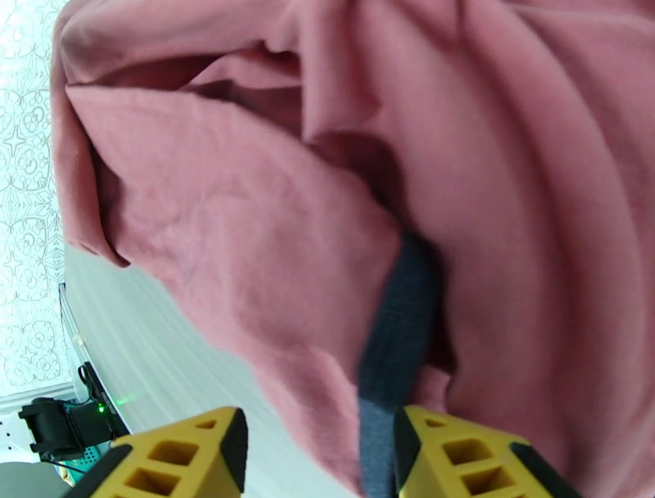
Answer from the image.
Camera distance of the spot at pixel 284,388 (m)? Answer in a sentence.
The depth is 0.118 m.
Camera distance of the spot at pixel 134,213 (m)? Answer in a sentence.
The depth is 0.174 m.
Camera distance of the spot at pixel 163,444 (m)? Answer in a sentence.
The depth is 0.066 m.
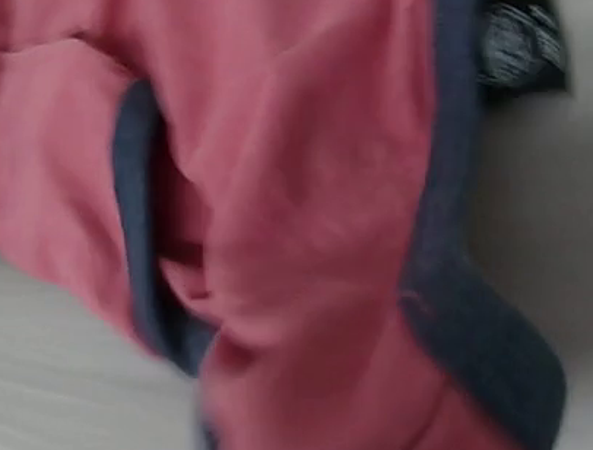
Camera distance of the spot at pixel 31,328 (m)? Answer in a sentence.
The depth is 0.302 m.
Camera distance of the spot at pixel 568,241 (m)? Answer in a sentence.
The depth is 0.160 m.
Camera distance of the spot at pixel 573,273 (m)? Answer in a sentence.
The depth is 0.158 m.
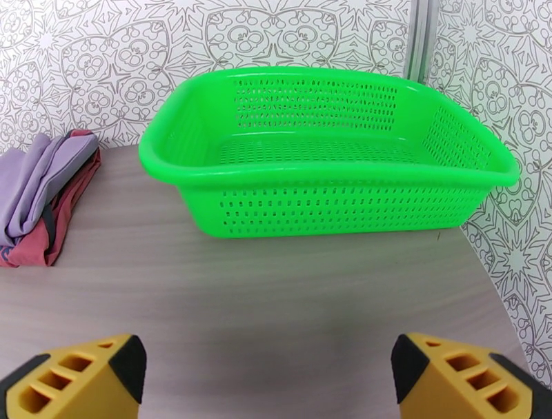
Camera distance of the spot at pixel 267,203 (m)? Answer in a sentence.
The depth is 0.220 m.
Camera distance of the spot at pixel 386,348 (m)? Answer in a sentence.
The depth is 0.183 m.
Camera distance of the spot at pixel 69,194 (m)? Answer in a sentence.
The depth is 0.282 m.
